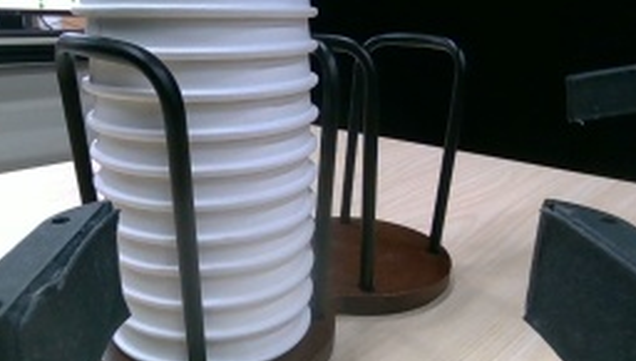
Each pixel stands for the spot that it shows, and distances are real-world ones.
From the spot at pixel (522, 31), how far is the spot at pixel (209, 312)? Roughly is fine.
1.17 meters.
please estimate depth for the spot at pixel (522, 31)
Roughly is fine.
1.20 meters.
How far back from the lens is the spot at pixel (356, 48)? Roughly is fine.
0.24 meters.
Depth to the spot at pixel (103, 46), please. Roughly is fine.
0.15 meters.
